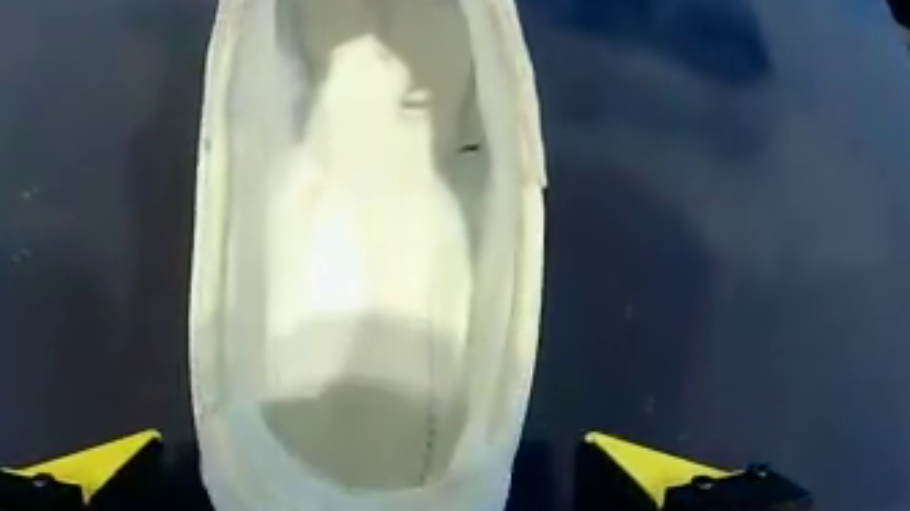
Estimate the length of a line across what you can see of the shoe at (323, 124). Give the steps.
True span ~ 7.2 cm
Edge pixels: (199, 118), (543, 136)
Span in pixels = sqrt((543 - 199)**2 + (136 - 118)**2) = 344 px
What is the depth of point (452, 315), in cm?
18.9
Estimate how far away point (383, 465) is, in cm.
17.3
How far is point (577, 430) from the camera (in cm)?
18.5
